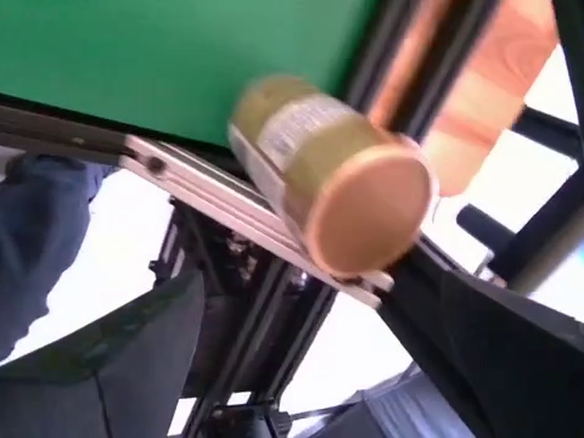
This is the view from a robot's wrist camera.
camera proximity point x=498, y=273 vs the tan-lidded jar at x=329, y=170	the tan-lidded jar at x=329, y=170
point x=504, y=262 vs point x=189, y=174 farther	point x=504, y=262
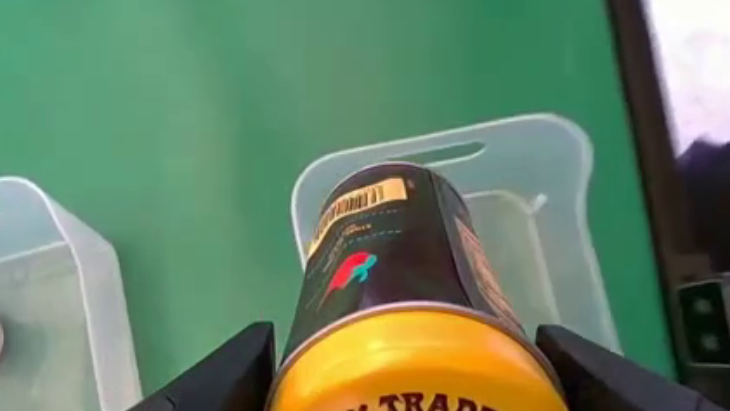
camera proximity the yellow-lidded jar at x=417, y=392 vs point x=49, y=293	the yellow-lidded jar at x=417, y=392
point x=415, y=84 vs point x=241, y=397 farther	point x=415, y=84
